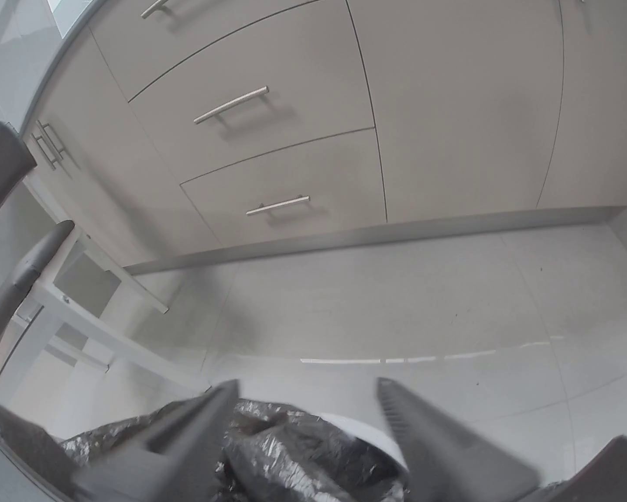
I need to know which is nearer the camera, pixel (244, 137) or pixel (322, 349).
pixel (244, 137)
Estimate the real-world distance between pixel (190, 327) and pixel (340, 317). [cm] Number only.
44.9
From where this photo was taken, how far away is pixel (340, 317) (cm)? Number only.
49.7
dist pixel (374, 100) to pixel (322, 349) (cm)? Number only.
47.7
